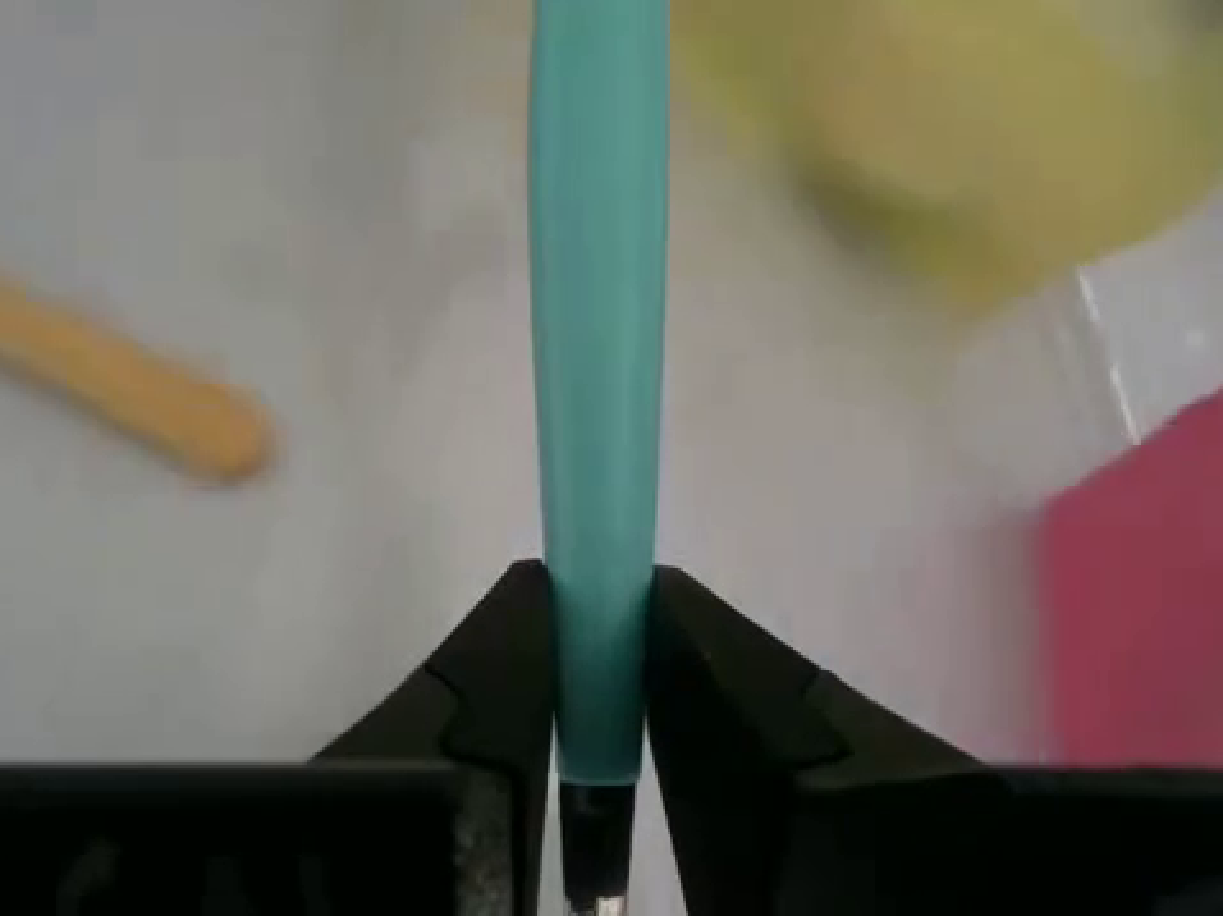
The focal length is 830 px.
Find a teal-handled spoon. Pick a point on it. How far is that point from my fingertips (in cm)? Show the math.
Where the fingertips would meet: pixel (595, 600), depth ≈ 10.9 cm
Teal-handled spoon: pixel (599, 328), depth ≈ 8.5 cm
Forward = object depth - fingertip depth = 8.5 - 10.9 = -2.4 cm
Right of the fingertips ≈ -0.2 cm
Down from the fingertips ≈ -3.2 cm
Straight-line distance = √(forward² + right² + down²) = √((-2.4)² + (-0.2)² + (-3.2)²) = 4.0 cm
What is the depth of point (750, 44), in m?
0.244
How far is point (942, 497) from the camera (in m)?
0.238
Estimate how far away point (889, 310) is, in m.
0.258
